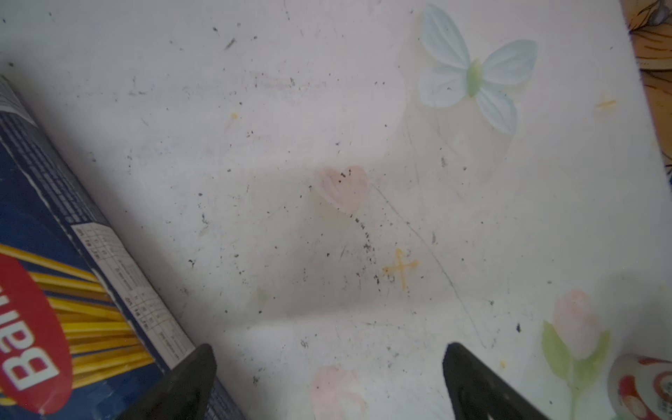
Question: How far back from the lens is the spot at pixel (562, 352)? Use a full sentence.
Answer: The depth of the spot at pixel (562, 352) is 17.2 cm.

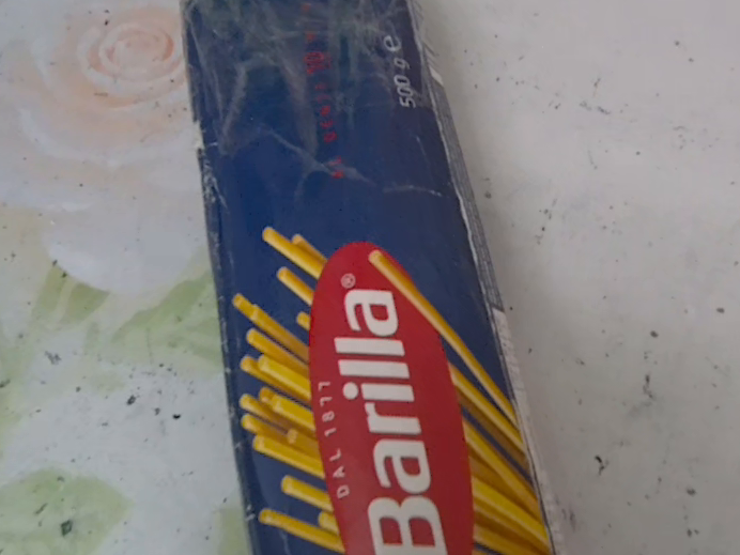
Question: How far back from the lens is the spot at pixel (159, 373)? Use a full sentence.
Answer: The depth of the spot at pixel (159, 373) is 22.1 cm.

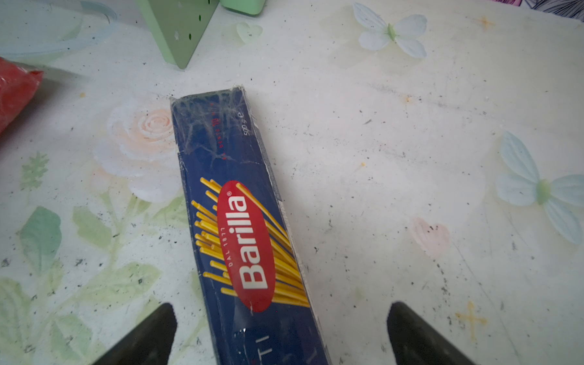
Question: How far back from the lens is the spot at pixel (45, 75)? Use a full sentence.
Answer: The depth of the spot at pixel (45, 75) is 22.4 cm.

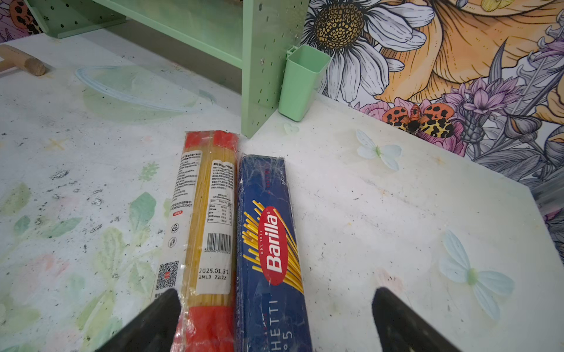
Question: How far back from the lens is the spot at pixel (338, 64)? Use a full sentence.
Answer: The depth of the spot at pixel (338, 64) is 47.3 cm.

